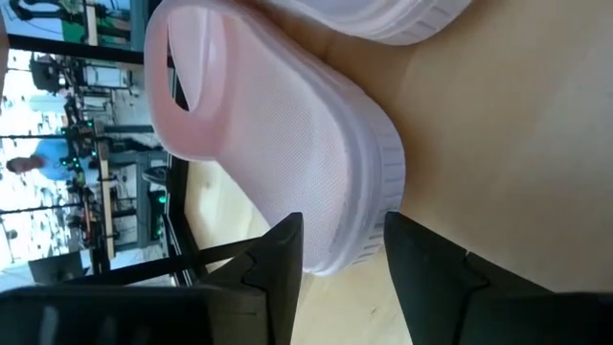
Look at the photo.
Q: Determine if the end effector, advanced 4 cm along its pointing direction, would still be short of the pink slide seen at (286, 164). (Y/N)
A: Y.
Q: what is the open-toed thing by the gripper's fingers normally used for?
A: it's worn on the foot as casual footwear.
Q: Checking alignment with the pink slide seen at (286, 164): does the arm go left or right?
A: Left.
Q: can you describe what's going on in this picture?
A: a gripper is reaching toward a pale pink slide sandal on a light wooden-looking surface, with part of another one at the top edge. the background is a bright room with equipment and a person in a blue top, and the view is tilted sideways.
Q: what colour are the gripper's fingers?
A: black
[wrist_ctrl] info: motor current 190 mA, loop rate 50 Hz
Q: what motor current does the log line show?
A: the motor current is 190 mA.
